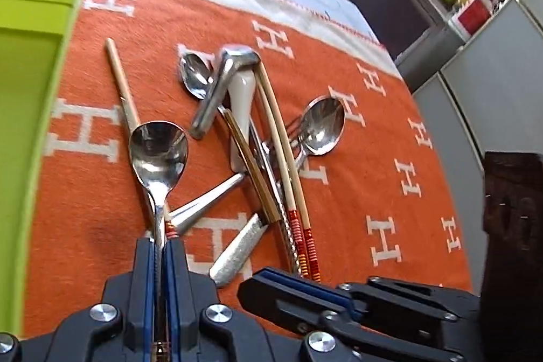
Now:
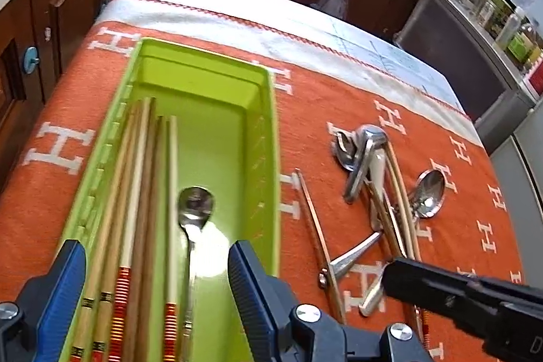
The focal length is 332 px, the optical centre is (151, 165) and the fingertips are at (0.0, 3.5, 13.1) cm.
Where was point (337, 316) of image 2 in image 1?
[173, 289]
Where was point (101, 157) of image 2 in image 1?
out of view
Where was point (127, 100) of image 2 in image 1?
out of view
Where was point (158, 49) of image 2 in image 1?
out of view
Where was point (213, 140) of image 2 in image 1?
[13, 77]
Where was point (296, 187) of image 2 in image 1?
[117, 123]
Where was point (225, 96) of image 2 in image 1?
[38, 25]
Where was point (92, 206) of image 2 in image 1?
out of view
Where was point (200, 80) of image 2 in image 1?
[7, 11]
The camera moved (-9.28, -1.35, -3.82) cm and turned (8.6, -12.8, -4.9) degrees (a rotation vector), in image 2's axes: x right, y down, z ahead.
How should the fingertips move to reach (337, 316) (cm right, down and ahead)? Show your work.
Match in image 1: (173, 289)
Lens distortion: too large to triangulate
Depth by eye ≈ 19.5 cm
Right of the camera ≈ 13.5 cm
Down from the camera ≈ 10.9 cm
Offset = (right, down, depth) - fingertips = (13.5, 10.9, 19.5) - (0.0, 3.5, 13.1) = (13.5, 7.4, 6.4) cm
Between the fingers? no
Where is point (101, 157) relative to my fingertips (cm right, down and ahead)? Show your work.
Match in image 1: out of view, so can't triangulate
Depth by eye ≈ 20.6 cm
Right of the camera = (x - centre x) * depth / focal length = (101 - 151) * 20.6 / 332 = -3.1 cm
Down from the camera = (y - centre y) * depth / focal length = (157 - 165) * 20.6 / 332 = -0.5 cm
Offset = (right, down, depth) - fingertips = (-3.1, -0.5, 20.6) - (0.0, 3.5, 13.1) = (-3.1, -4.0, 7.5) cm
Between the fingers? no
